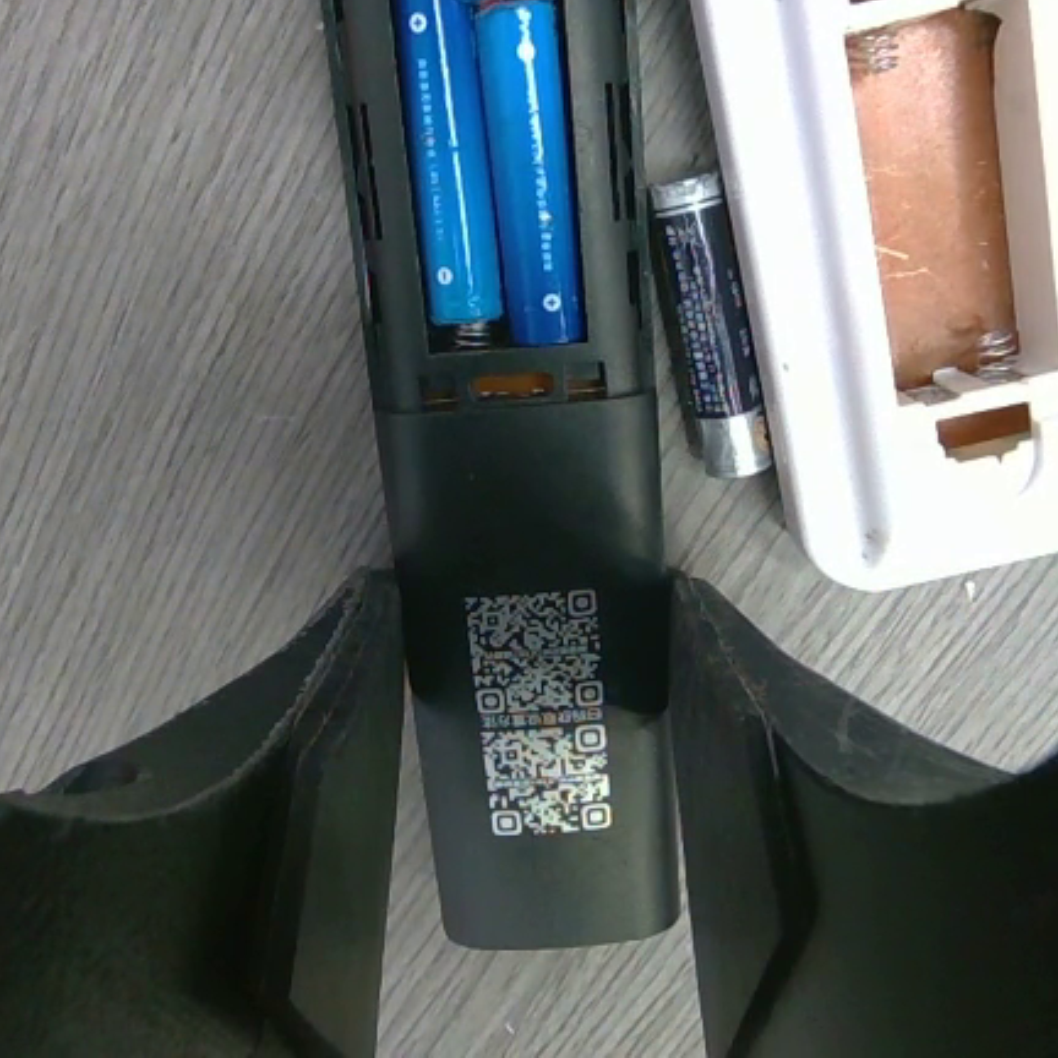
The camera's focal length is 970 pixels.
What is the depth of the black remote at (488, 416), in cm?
13.2
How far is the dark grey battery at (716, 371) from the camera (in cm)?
13.4
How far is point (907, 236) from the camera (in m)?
0.126
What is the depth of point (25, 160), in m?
0.133
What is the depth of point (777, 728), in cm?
8.5
